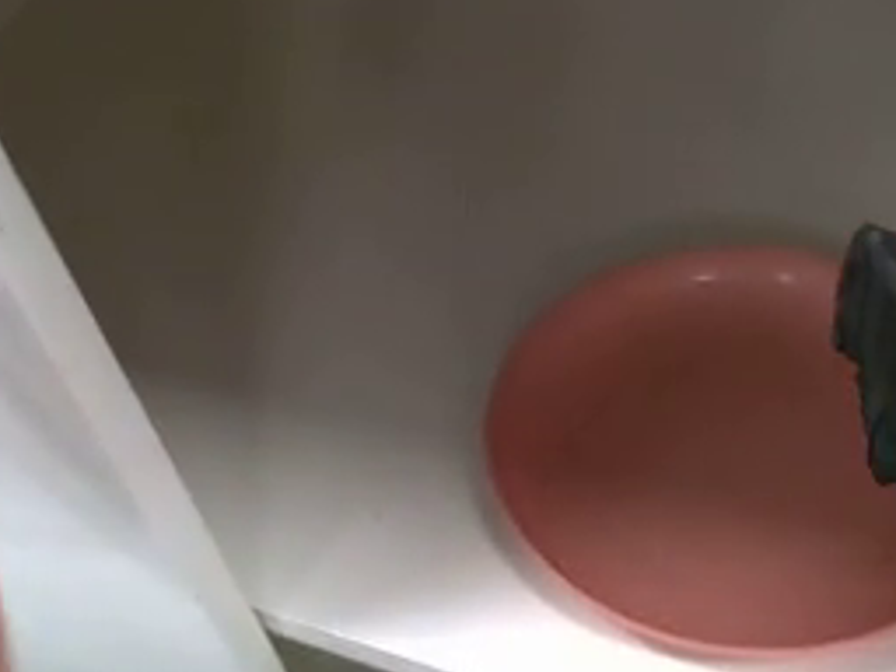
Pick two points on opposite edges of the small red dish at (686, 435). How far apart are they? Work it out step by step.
Real span ≈ 13.7 cm
Edge pixels: (627, 268), (763, 651)
Span in pixels = √((763 − 627)² + (651 − 268)²) = 406 px
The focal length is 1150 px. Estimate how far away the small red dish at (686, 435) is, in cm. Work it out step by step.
Depth = focal length × real span ÷ span in pixels = 1150 × 13.7 ÷ 406 = 38.8 cm
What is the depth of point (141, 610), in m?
0.367
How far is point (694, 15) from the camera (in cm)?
52.1
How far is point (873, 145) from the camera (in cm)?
45.0
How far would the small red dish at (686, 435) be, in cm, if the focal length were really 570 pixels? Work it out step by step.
Depth = focal length × real span ÷ span in pixels = 570 × 13.7 ÷ 406 = 19.2 cm
